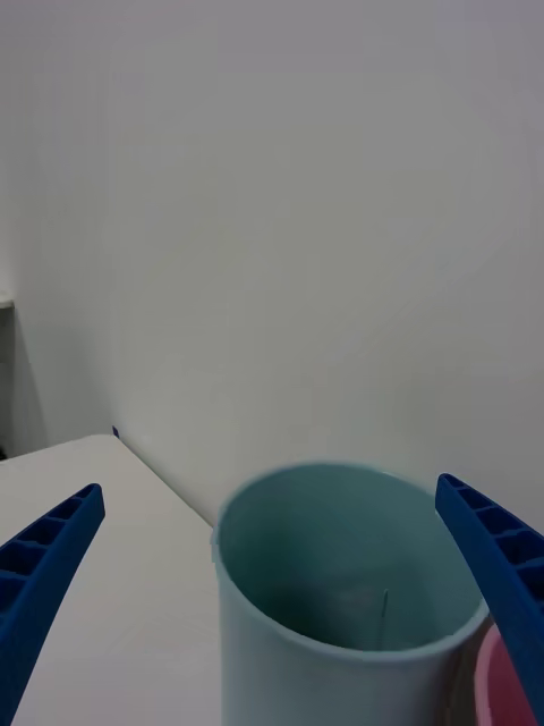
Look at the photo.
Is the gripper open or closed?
The gripper is open.
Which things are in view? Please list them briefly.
Light blue container, pink object, white surface, pale wall, blue gripper fingers
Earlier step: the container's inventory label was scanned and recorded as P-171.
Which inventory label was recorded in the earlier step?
P-171
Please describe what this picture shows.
A light blue cylindrical container stands on a white surface near a plain pale wall, with a pink object partly visible beside it and dark blue gripper fingers at either side of the view.
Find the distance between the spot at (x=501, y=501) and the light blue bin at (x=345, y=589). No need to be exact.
15 cm
